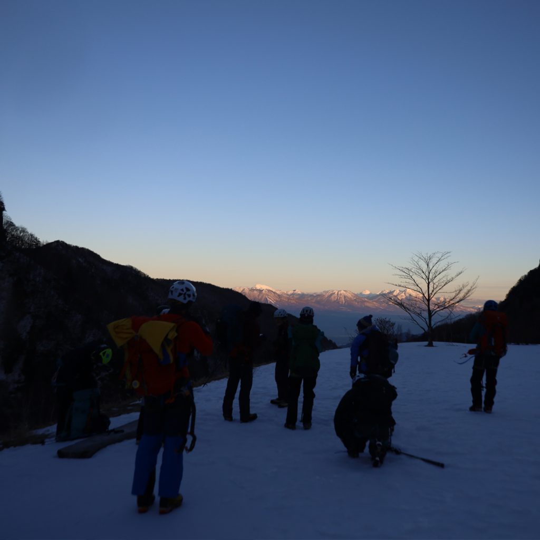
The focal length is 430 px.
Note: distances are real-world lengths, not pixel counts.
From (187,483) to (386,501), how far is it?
7.76 feet

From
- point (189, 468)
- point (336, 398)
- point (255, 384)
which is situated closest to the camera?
point (189, 468)

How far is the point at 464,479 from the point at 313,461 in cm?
198

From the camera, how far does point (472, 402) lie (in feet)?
31.7

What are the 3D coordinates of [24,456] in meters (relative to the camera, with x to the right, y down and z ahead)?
(-3.77, 2.87, 6.66)

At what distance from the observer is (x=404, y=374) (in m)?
16.1

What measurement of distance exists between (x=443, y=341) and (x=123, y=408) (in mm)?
31309

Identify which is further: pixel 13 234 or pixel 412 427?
pixel 13 234

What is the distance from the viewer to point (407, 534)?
404 centimetres

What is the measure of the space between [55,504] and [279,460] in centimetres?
294

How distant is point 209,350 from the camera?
4.55m

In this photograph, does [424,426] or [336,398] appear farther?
[336,398]

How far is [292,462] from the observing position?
623 cm

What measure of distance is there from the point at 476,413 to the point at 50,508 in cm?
823

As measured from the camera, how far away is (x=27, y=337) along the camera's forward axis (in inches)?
1571

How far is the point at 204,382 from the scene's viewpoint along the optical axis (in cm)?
1377

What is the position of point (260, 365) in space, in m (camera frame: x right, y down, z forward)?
(-0.45, 4.43, 20.05)

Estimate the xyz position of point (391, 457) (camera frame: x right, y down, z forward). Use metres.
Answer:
(1.78, 2.75, 6.34)

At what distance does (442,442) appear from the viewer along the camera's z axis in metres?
7.14

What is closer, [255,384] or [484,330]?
[484,330]

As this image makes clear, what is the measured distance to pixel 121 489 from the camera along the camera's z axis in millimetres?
5156

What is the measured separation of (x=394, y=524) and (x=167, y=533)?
2.17 meters

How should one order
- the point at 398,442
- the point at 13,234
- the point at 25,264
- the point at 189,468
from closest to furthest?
the point at 189,468
the point at 398,442
the point at 25,264
the point at 13,234
